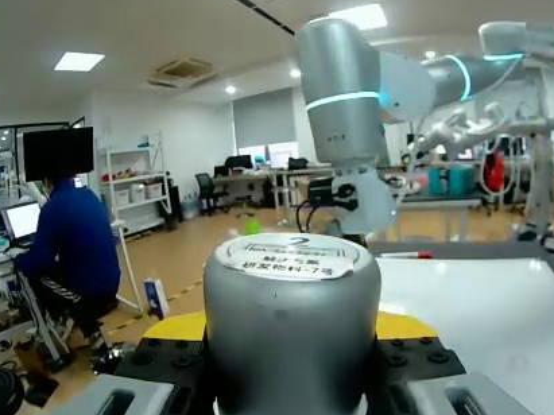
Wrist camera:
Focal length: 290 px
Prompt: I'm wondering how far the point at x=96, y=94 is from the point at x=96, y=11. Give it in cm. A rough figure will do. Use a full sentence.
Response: Measured in 3D, the distance from the point at x=96, y=11 to the point at x=96, y=94 is 251 cm.

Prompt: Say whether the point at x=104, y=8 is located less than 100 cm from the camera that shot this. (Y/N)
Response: N

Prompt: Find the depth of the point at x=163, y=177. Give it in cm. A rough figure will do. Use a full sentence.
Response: The estimated depth of the point at x=163, y=177 from the camera is 482 cm.

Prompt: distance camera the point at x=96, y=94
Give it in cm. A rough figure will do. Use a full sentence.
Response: Along the camera's viewing axis, the point at x=96, y=94 is 389 cm out.

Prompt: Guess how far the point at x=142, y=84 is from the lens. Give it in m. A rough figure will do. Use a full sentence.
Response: Along the camera's viewing axis, the point at x=142, y=84 is 4.18 m out.

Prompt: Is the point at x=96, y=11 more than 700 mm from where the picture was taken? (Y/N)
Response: Y

